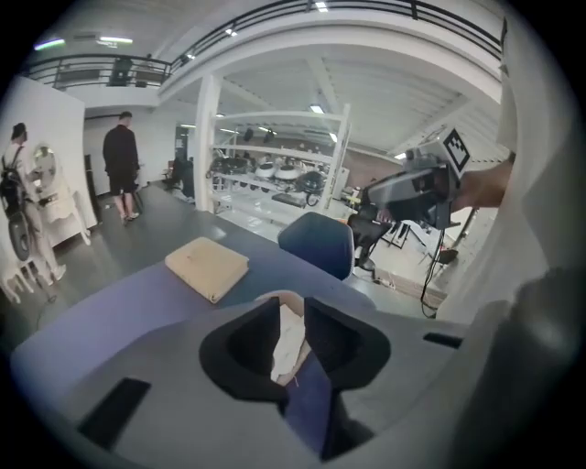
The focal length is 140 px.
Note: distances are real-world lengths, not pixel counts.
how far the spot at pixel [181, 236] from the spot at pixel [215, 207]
3.4 feet
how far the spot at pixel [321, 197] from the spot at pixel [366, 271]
4.6 feet
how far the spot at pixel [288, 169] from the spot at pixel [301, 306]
5.2 feet
